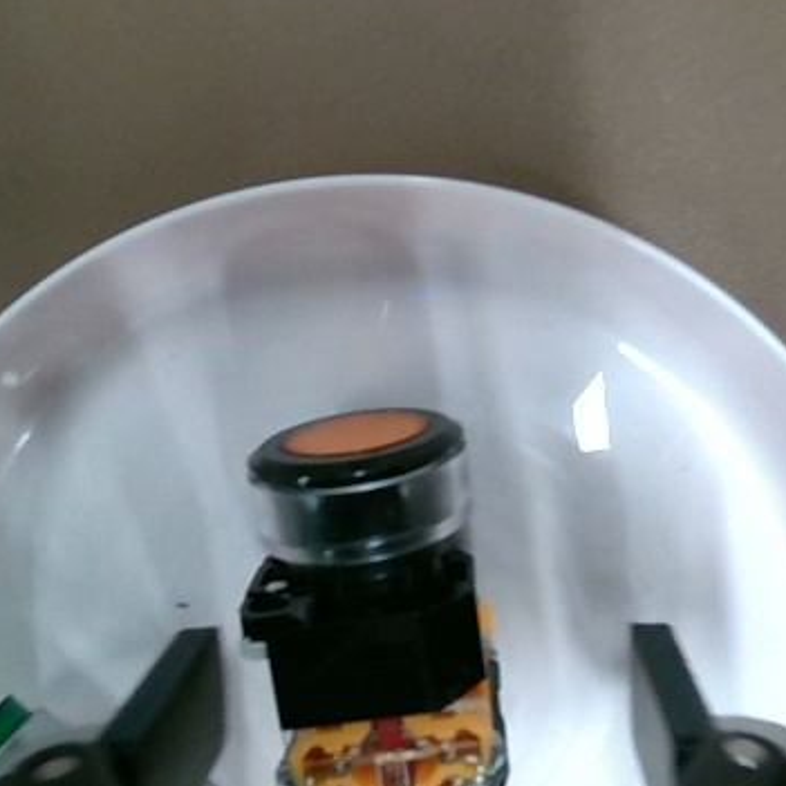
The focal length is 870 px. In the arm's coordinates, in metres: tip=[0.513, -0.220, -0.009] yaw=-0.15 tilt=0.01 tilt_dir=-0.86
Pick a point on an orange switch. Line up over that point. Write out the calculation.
Orange switch: at (366, 630)
Where the gripper would land: (425, 654)
Offset right in the image ≈ -0.006 m
Offset up in the image ≈ 0.022 m
Image right, in the arm's axes = (cos(yaw), sin(yaw)) = (cos(-0.15), sin(-0.15)) = (0.989, -0.149)
Image up, in the arm's axes = (-sin(yaw), cos(yaw)) = (0.149, 0.989)
Move = offset right · image right + offset up · image up = -0.006 · (0.989, -0.149) + 0.022 · (0.149, 0.989) = (-0.003, 0.023) m
Goal = tip + move = (0.513, -0.220) + (-0.003, 0.023) = (0.510, -0.197) m
Distance to move = √((-0.003)² + 0.023²) = 0.023 m
Already lined up (within 0.02 m)? 0.023 ≥ 0.02, so no
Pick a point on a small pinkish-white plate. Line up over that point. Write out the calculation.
Small pinkish-white plate: at (724, 448)
Where the gripper would land: (425, 654)
Offset right in the image ≈ 0.053 m
Offset up in the image ≈ 0.041 m
Image right, in the arm's axes = (cos(yaw), sin(yaw)) = (cos(-0.15), sin(-0.15)) = (0.989, -0.149)
Image up, in the arm's axes = (-sin(yaw), cos(yaw)) = (0.149, 0.989)
Move = offset right · image right + offset up · image up = 0.053 · (0.989, -0.149) + 0.041 · (0.149, 0.989) = (0.059, 0.033) m
Goal = tip + move = (0.513, -0.220) + (0.059, 0.033) = (0.572, -0.187) m
Distance to move = √(0.059² + 0.033²) = 0.068 m
Already lined up (within 0.02 m)? 0.068 ≥ 0.02, so no
